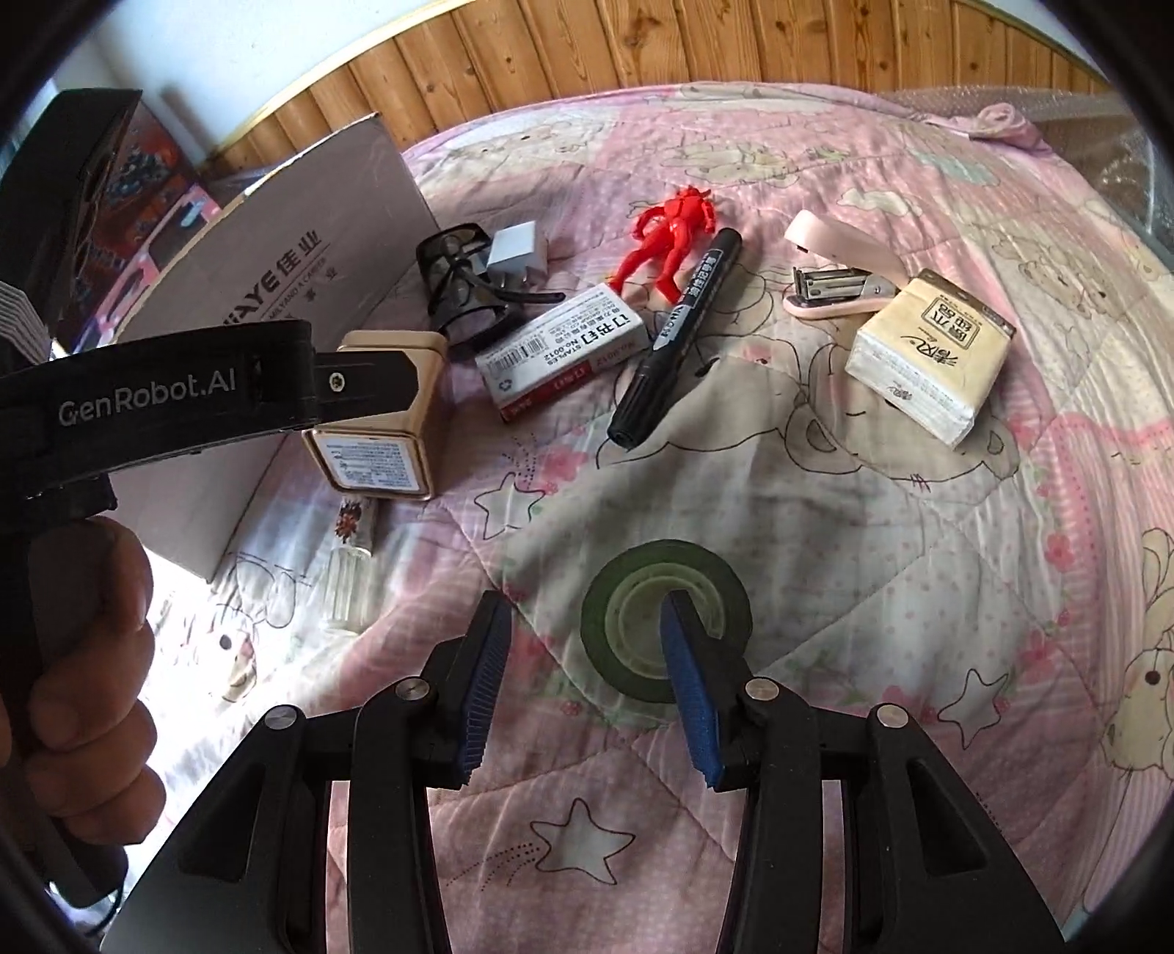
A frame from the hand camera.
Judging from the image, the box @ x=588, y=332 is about 2.7 in long.
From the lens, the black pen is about 6.3 in away.
